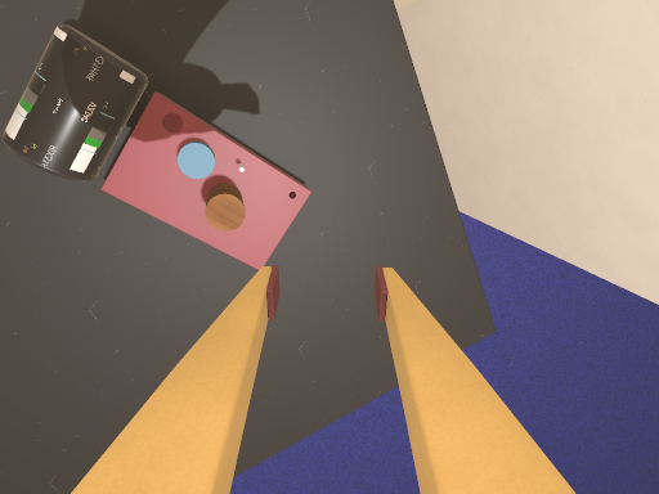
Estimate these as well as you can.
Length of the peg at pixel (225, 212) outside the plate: 52 mm
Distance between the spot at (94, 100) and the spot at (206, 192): 122 mm
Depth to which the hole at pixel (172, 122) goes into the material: 12 mm
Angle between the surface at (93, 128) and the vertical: 52 deg
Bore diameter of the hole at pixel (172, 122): 18 mm
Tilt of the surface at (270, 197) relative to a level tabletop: 0 deg
